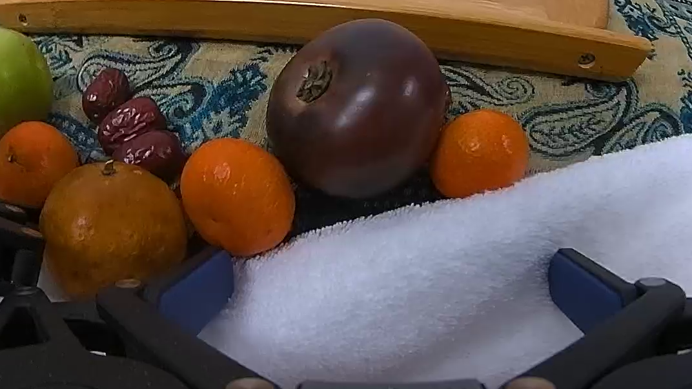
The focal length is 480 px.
the dark purple fruit seen at x=357, y=106 - width:
0.061 m
sensor-to-dark purple fruit seen at x=357, y=106 distance:
0.145 m
